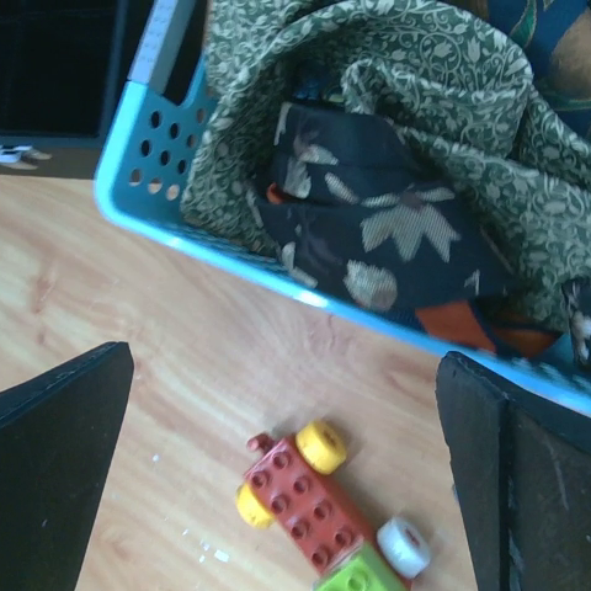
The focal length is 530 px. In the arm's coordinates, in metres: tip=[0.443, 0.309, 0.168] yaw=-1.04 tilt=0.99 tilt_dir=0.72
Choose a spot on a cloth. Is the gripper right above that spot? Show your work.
Cloth: pixel (573, 203)
Where the gripper would land: (367, 348)
Offset right in the image ~ 0.088 m
Offset up in the image ~ 0.051 m
Image right, in the arm's axes = (cos(yaw), sin(yaw)) = (cos(-1.04), sin(-1.04)) = (0.506, -0.862)
Image up, in the arm's axes = (-sin(yaw), cos(yaw)) = (0.862, 0.506)
Move = offset right * image right + offset up * image up = 0.088 * (0.506, -0.862) + 0.051 * (0.862, 0.506) = (0.088, -0.050) m
New position = tip + move = (0.443, 0.309) + (0.088, -0.050) = (0.531, 0.259) m
Length of the move = sqrt(0.088**2 + (-0.050)**2) = 0.101 m
Lined up (within 0.02 m)? 0.101 >= 0.02, so no
